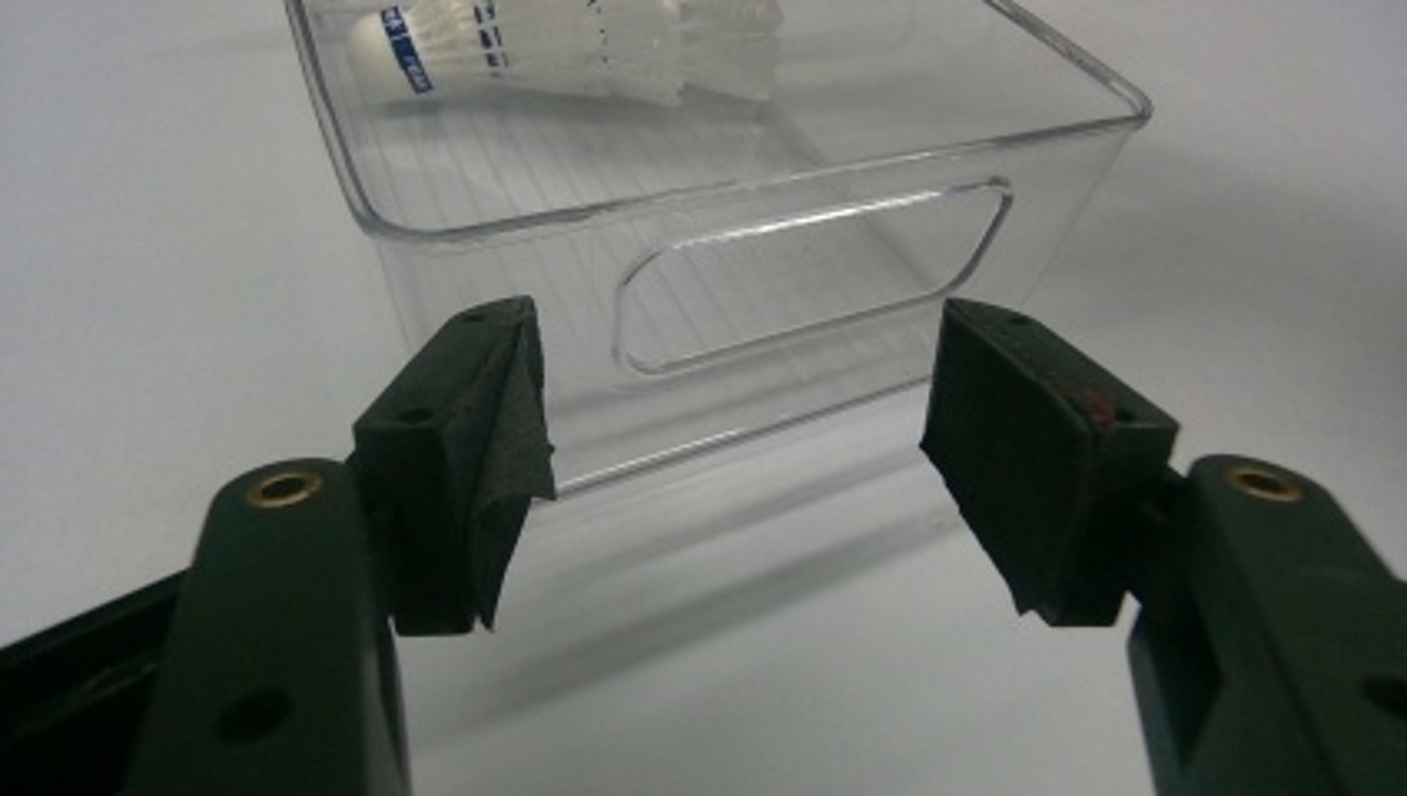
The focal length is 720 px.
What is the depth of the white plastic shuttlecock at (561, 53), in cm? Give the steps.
Physical span ≈ 16.8 cm
Edges: (350, 53), (778, 53)
Span in the image = 778 - 350 = 428 px
Distance from the camera = focal length * physical span / span in the image = 720 * 16.8 / 428 = 28.3 cm
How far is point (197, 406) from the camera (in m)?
0.164
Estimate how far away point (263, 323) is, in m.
0.182
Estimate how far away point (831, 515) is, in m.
0.168
